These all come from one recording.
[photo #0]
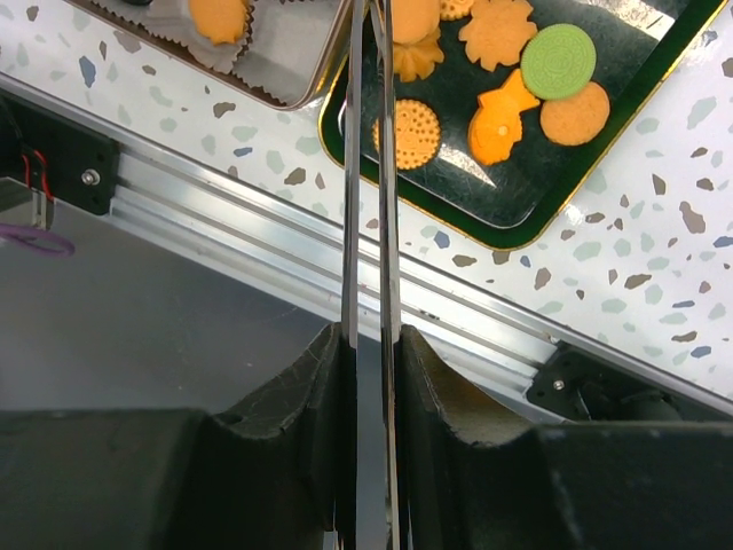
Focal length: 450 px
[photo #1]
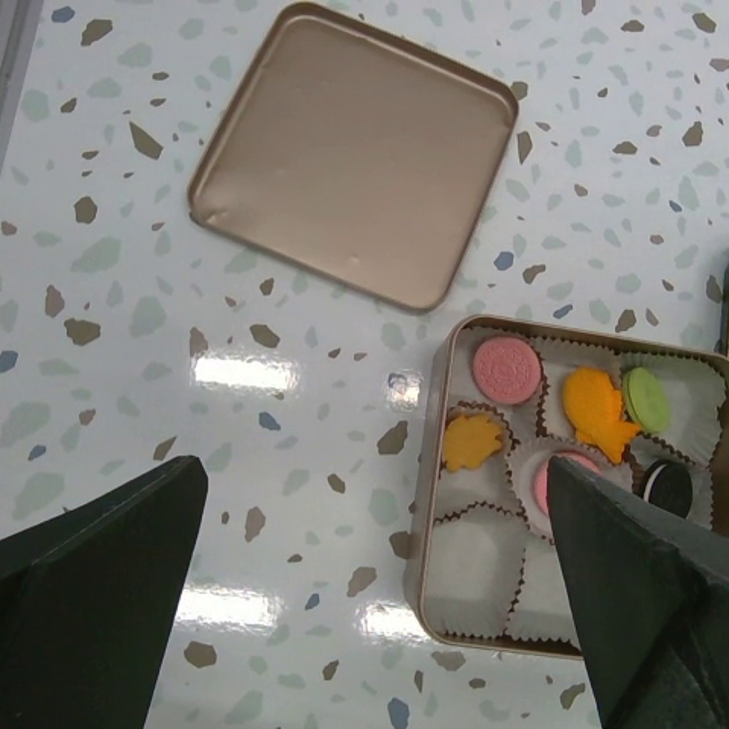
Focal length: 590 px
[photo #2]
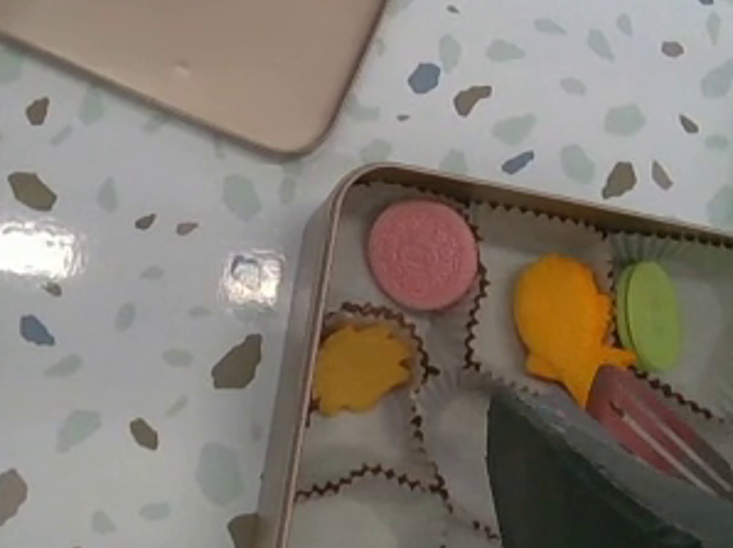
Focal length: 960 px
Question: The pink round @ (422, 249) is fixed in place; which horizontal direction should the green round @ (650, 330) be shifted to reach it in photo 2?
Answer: left

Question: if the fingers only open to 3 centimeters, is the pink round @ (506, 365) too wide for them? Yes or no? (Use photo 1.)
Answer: yes

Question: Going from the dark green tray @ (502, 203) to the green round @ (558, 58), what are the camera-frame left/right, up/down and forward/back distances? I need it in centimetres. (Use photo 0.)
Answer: right by 1.8 centimeters / up by 8.0 centimeters / back by 6.4 centimeters

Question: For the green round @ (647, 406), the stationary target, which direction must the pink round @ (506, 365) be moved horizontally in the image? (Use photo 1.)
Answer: right

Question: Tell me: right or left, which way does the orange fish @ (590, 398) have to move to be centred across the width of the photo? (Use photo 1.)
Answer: left

